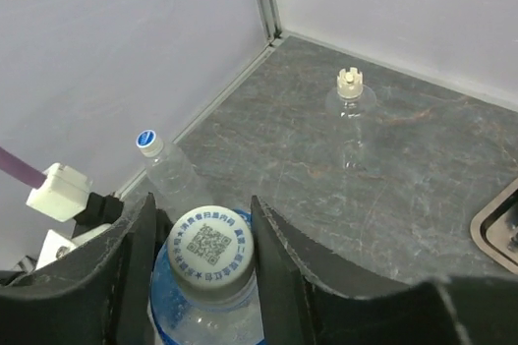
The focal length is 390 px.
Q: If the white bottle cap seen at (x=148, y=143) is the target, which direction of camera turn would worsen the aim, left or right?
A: Right
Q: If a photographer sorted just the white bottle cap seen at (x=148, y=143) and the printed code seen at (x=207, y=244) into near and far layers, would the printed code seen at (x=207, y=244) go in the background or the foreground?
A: The foreground
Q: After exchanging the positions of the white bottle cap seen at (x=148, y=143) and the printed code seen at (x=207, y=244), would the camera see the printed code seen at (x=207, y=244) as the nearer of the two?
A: No
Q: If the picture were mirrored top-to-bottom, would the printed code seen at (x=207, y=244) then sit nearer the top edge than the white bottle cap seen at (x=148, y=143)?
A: Yes
